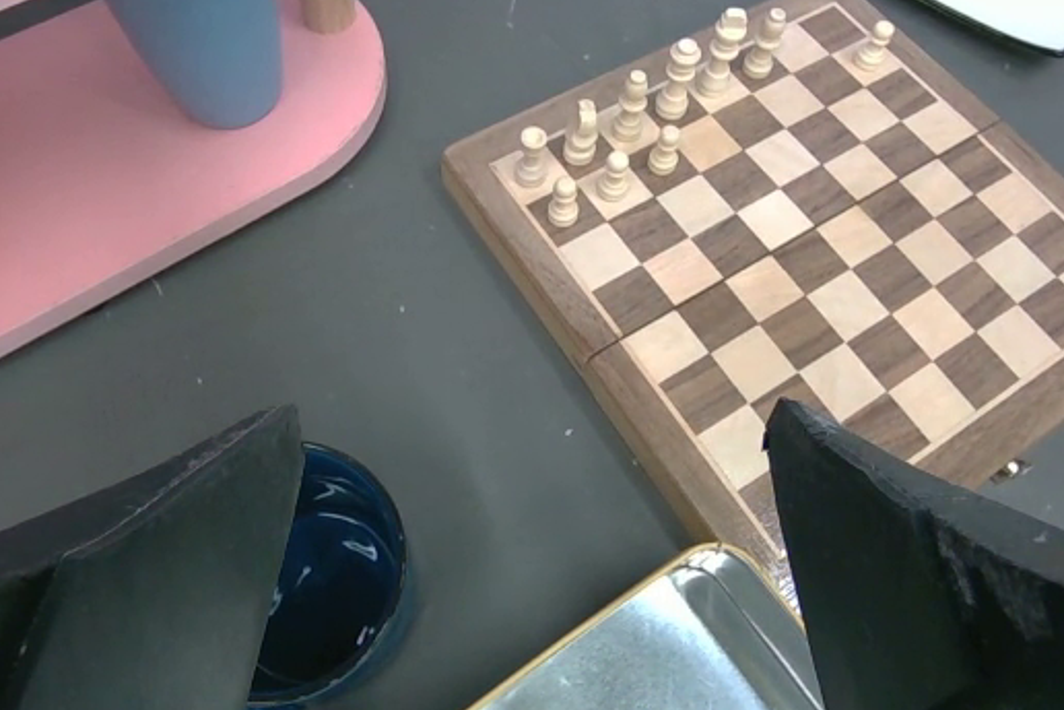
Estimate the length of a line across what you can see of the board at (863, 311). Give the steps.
Physical span ≈ 24.1 cm
Opposite edges: (713, 100), (984, 482)
Span in pixels = sqrt((984 - 713)^2 + (482 - 100)^2) = 468 px
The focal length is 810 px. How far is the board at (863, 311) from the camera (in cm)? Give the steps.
Depth = focal length * physical span / span in pixels = 810 * 24.1 / 468 = 41.7 cm
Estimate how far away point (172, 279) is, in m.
0.418
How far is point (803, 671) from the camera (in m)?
0.327
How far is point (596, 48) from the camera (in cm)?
50.4
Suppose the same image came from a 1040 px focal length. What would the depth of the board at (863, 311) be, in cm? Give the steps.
Depth = focal length * physical span / span in pixels = 1040 * 24.1 / 468 = 53.6 cm
